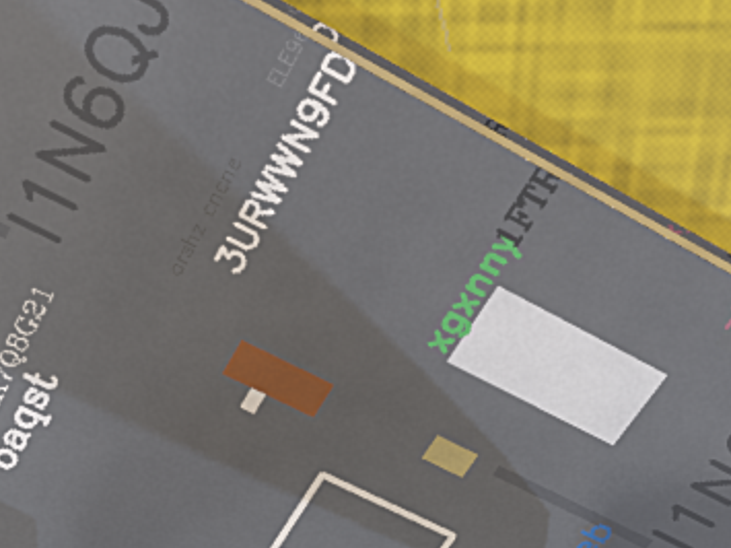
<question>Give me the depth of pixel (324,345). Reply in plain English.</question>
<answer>Along the camera's viewing axis, pixel (324,345) is 14.5 cm out.</answer>
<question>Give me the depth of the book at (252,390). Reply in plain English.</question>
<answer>Along the camera's viewing axis, the book at (252,390) is 14.6 cm out.</answer>
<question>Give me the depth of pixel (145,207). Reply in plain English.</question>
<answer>Along the camera's viewing axis, pixel (145,207) is 13.5 cm out.</answer>
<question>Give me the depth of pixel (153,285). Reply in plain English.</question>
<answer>Along the camera's viewing axis, pixel (153,285) is 13.9 cm out.</answer>
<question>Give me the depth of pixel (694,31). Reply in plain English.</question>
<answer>Along the camera's viewing axis, pixel (694,31) is 16.7 cm out.</answer>
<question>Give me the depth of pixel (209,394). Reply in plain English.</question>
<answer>Along the camera's viewing axis, pixel (209,394) is 14.6 cm out.</answer>
